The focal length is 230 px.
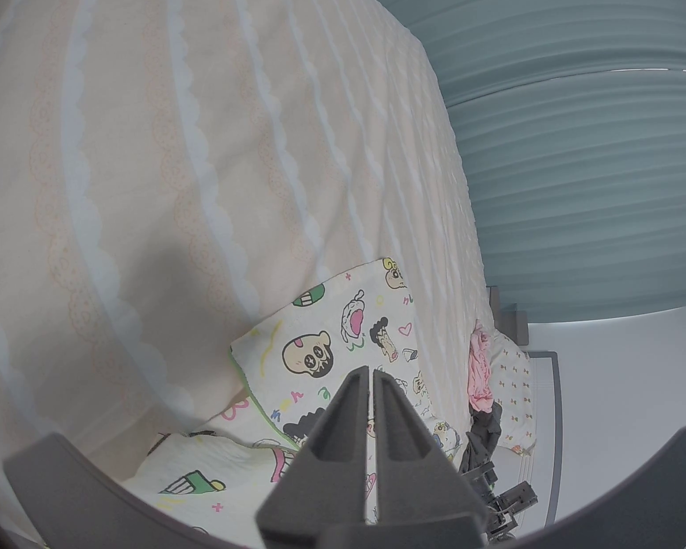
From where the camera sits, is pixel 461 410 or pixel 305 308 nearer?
pixel 305 308

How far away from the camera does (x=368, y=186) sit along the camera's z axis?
0.279 metres

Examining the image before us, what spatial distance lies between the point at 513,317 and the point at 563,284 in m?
0.450

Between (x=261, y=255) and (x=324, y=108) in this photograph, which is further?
(x=324, y=108)

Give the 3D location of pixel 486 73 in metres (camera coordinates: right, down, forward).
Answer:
(0.696, -0.996, 0.741)

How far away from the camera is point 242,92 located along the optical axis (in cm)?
14.8

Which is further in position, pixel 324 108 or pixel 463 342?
pixel 463 342

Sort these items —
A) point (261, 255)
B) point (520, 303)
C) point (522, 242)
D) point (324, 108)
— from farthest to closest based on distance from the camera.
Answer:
1. point (520, 303)
2. point (522, 242)
3. point (324, 108)
4. point (261, 255)

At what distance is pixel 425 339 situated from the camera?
401 millimetres

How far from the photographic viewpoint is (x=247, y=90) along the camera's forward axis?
151 millimetres

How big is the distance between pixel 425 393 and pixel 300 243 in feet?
1.152

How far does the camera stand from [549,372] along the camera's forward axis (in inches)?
42.37

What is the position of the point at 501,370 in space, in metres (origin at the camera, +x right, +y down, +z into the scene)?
(0.819, 0.534, 1.004)

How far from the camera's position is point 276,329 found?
17.0 cm

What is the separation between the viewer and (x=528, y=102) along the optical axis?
0.718m

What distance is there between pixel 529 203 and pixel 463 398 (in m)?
1.131

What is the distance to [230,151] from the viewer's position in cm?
14.6

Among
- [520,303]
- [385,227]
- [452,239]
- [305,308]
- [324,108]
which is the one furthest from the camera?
[520,303]

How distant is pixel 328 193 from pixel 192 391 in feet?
0.652

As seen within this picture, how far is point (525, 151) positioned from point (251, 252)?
4.596 ft

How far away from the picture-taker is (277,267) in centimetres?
17.7

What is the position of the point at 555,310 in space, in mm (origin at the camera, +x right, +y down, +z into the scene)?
(1580, 316, 1286)

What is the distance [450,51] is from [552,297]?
5.684 ft
